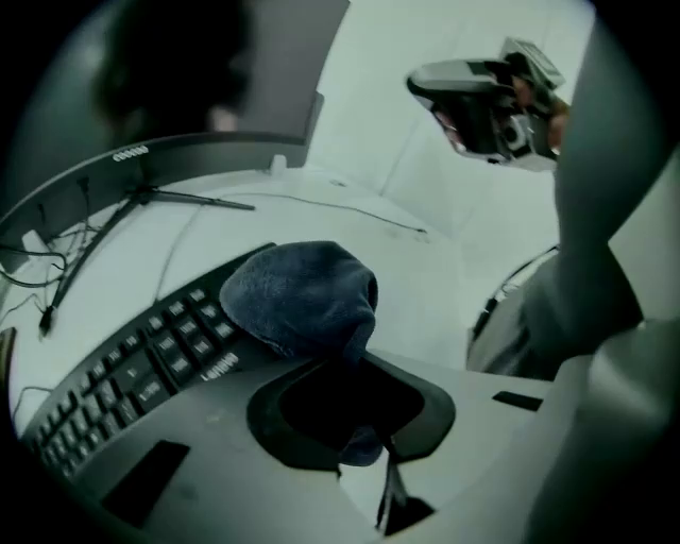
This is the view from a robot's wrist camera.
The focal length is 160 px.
How far does the spot at pixel (233, 362) lie from the point of view of this shot?
Answer: That's 3.4 in.
Depth reading at the spot at pixel (410, 332)?
Answer: 6.7 in or so.
Please tell me the depth of the spot at pixel (476, 206) as seen from the camera.
Answer: 16.7 in.
